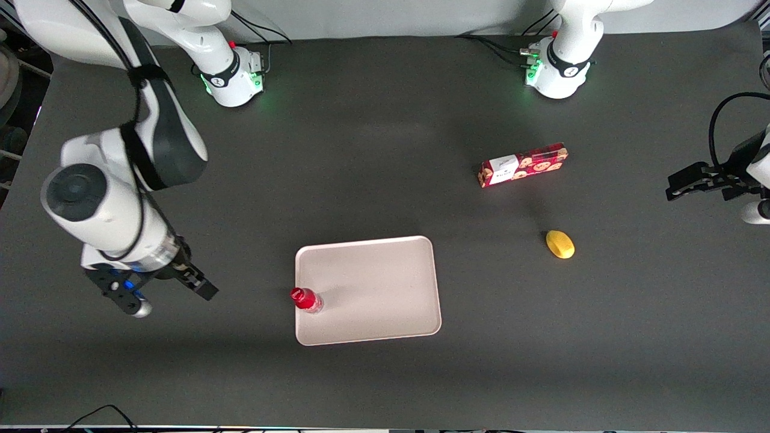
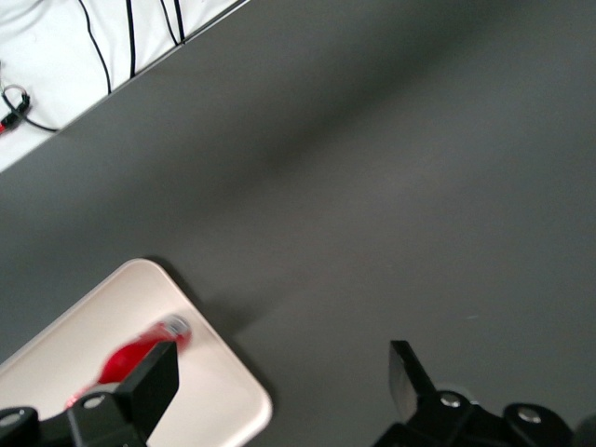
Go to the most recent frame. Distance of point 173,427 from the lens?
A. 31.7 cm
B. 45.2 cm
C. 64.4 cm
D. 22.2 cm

B

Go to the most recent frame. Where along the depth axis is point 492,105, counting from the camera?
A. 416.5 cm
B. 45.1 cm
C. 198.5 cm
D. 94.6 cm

B

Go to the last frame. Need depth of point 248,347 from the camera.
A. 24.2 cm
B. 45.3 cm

B

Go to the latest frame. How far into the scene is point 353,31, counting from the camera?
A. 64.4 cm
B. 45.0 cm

B

